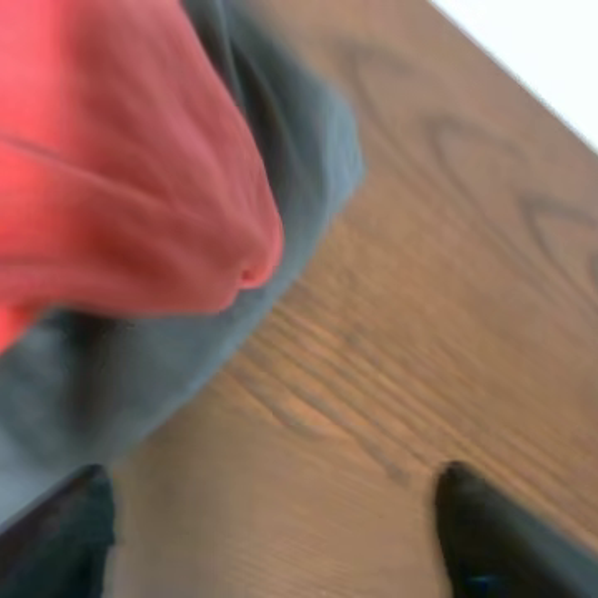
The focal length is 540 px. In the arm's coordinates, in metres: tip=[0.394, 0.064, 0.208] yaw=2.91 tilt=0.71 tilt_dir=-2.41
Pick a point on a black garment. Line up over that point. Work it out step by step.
Black garment: at (97, 376)
Going straight down, the gripper lands at: (128, 416)
Offset right in the image ≈ -0.013 m
Offset up in the image ≈ 0.015 m
Image right, in the arm's axes = (cos(yaw), sin(yaw)) = (cos(2.91), sin(2.91)) = (-0.973, 0.230)
Image up, in the arm's axes = (-sin(yaw), cos(yaw)) = (-0.230, -0.973)
Move = offset right · image right + offset up · image up = -0.013 · (-0.973, 0.230) + 0.015 · (-0.230, -0.973) = (0.009, -0.018) m
Goal = tip + move = (0.394, 0.064) + (0.009, -0.018) = (0.403, 0.046) m
Length of the move = √(0.009² + (-0.018)²) = 0.02012 m
Lined up before the move (within 0.02 m)? 0.02012 ≥ 0.02, so no
